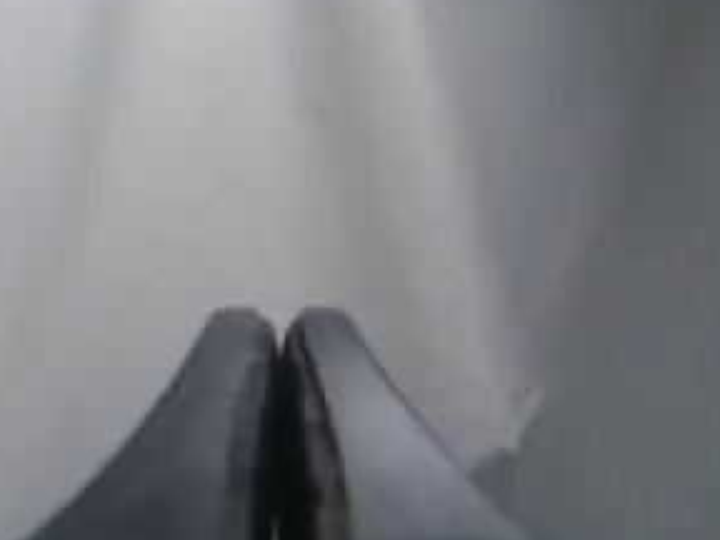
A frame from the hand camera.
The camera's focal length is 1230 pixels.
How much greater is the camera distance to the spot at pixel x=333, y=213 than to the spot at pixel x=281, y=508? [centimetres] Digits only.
36.2
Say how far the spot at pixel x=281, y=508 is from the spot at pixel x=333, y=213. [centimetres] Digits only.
36.5
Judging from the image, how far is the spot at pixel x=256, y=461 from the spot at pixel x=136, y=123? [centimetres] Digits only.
38.3
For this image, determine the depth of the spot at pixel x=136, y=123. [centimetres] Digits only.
45.9
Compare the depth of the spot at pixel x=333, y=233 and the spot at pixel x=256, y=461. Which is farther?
spot at pixel x=333, y=233
